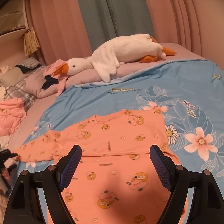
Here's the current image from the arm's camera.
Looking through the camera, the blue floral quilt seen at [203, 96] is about 33.1 centimetres away.
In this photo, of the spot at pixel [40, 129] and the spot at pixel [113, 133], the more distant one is the spot at pixel [40, 129].
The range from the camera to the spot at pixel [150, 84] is 49.9 centimetres.
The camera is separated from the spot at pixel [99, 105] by 46.1 centimetres.
